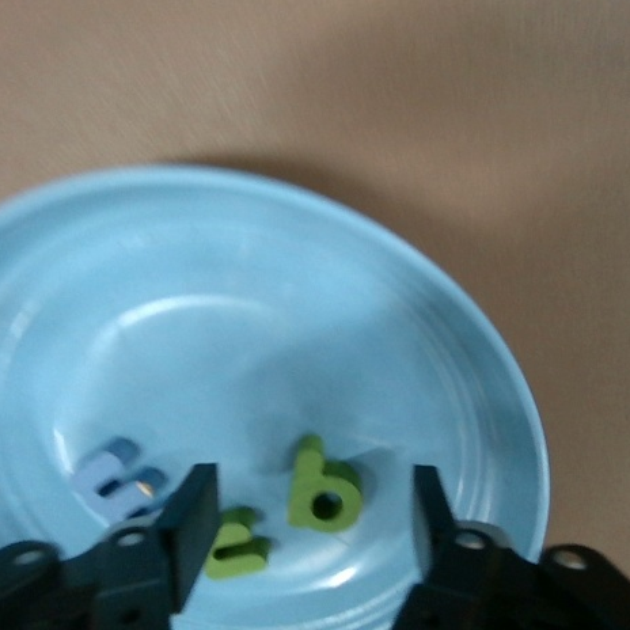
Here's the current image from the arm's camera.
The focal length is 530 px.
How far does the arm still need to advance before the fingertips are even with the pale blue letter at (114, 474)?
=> 11 millimeters.
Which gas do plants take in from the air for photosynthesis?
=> Carbon dioxide
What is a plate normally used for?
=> Serving or eating food
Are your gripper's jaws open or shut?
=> The jaws are open, with a wide gap between them.
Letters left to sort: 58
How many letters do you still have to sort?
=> 58 letters
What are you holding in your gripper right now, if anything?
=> Nothing that can be seen
